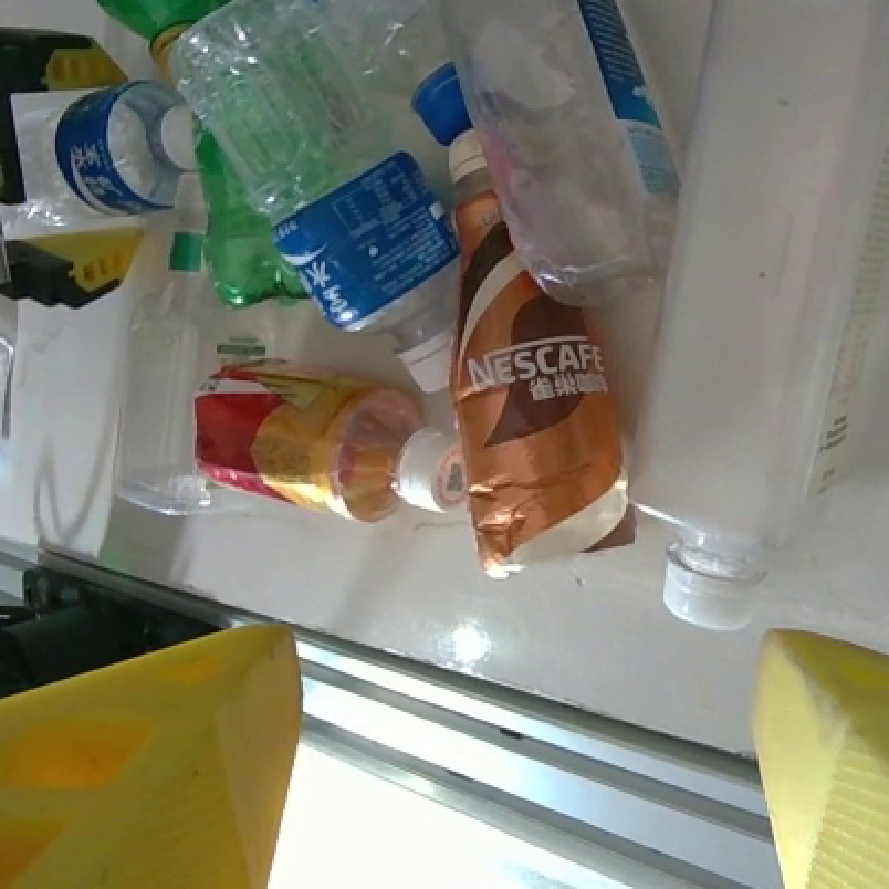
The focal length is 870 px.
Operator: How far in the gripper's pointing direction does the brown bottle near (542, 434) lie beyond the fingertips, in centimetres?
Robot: I'd say 17.9 cm.
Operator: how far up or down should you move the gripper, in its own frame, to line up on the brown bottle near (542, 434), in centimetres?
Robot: Go 8.1 cm down.
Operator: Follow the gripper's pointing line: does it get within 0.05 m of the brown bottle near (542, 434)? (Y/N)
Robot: N
